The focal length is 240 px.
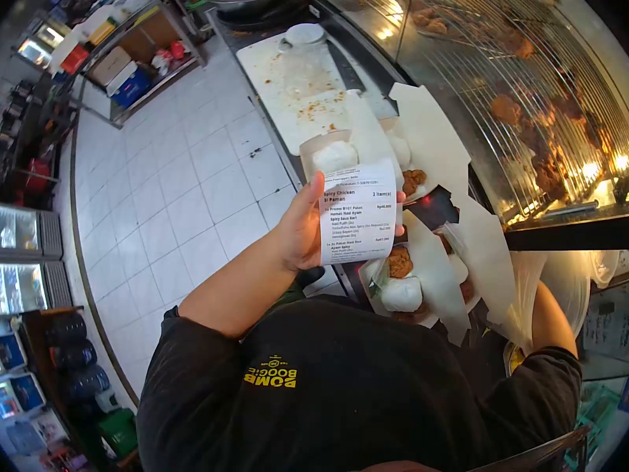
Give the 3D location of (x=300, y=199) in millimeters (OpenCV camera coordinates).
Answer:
(-12, -31, 206)

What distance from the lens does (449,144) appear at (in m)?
0.37

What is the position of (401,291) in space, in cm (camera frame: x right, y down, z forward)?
(16.8, 10.7, 43.9)

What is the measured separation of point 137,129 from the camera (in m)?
1.51

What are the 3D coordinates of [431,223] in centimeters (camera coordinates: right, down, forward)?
(26.9, -3.0, 50.8)

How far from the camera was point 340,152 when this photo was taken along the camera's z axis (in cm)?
46.7

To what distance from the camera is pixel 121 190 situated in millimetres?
1432

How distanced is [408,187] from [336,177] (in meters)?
0.30

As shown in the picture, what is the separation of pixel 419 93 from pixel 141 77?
2.02 metres

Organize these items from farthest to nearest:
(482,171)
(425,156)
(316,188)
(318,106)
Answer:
1. (318,106)
2. (425,156)
3. (482,171)
4. (316,188)

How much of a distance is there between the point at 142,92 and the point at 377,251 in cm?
220.5

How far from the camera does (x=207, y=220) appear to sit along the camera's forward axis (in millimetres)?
1358

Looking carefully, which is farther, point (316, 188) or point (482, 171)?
point (482, 171)

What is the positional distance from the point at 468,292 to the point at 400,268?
180mm

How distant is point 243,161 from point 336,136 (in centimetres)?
102.7

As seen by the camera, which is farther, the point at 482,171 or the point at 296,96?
the point at 296,96

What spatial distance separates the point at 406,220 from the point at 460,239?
14.7cm

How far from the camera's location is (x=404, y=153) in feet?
1.64

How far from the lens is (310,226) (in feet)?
0.75

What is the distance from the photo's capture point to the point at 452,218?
490 mm

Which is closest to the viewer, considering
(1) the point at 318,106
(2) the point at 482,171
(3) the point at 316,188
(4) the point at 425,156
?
(3) the point at 316,188

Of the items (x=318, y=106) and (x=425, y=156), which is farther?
(x=318, y=106)

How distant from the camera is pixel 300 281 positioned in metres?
1.14
